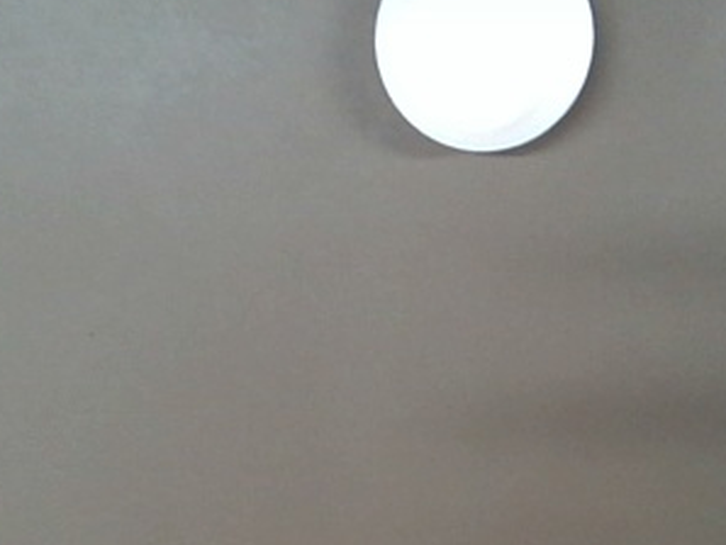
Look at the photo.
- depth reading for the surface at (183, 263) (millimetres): 613
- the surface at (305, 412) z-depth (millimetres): 620
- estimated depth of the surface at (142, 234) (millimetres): 613
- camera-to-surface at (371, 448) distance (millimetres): 620
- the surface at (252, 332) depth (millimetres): 616
